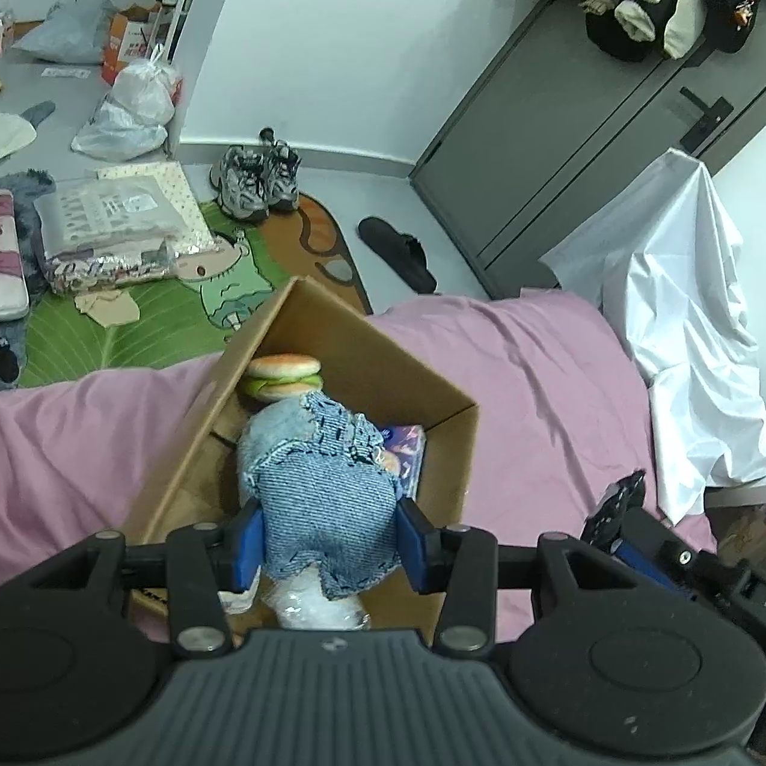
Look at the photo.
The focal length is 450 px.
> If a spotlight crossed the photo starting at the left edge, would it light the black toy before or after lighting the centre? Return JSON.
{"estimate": "after"}
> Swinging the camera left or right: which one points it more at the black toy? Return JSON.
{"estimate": "right"}
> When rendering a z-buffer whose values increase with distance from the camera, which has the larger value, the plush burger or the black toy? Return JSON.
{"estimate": "the plush burger"}
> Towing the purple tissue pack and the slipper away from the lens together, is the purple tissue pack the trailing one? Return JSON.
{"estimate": "yes"}
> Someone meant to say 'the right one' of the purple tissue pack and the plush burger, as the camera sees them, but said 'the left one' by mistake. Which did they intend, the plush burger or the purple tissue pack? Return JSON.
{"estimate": "the purple tissue pack"}
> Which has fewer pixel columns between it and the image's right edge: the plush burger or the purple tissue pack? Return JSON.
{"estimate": "the purple tissue pack"}
